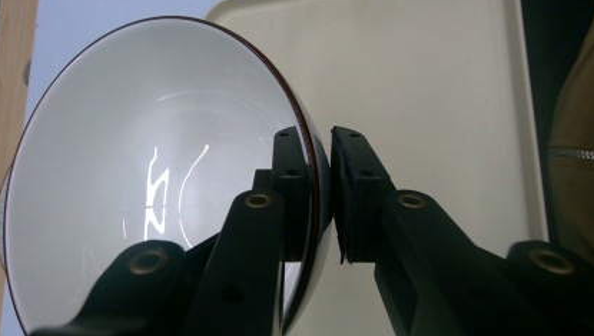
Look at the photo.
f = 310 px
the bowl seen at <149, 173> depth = 16.6 cm.
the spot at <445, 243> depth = 6.2 cm.
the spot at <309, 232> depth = 8.5 cm.
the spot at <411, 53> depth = 25.4 cm.
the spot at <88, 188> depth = 15.7 cm.
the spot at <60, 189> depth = 14.9 cm.
